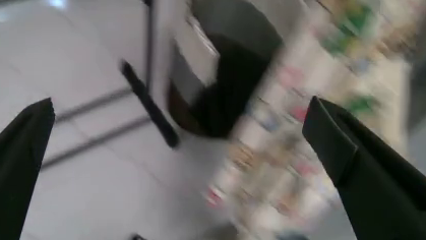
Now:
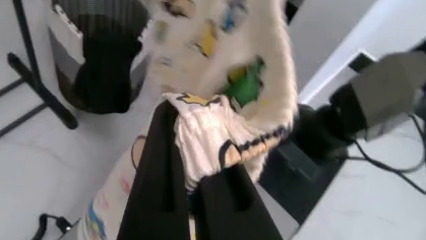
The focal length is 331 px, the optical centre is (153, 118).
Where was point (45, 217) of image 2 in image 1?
[135, 237]
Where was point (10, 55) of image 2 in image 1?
[124, 63]
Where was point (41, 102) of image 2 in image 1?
[145, 115]
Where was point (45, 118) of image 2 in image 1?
[147, 132]
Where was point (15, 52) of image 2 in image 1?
[129, 60]
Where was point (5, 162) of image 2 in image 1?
[102, 168]
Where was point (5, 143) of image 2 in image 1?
[105, 150]
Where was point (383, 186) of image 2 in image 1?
out of view
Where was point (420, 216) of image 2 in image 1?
out of view
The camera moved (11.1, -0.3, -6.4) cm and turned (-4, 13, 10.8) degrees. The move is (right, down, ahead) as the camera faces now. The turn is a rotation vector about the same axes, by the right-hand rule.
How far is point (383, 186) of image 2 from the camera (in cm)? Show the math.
In image 1: out of view, so can't triangulate
Depth ≈ 121.2 cm
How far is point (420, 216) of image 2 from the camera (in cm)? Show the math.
In image 1: out of view, so can't triangulate
Depth ≈ 118.9 cm
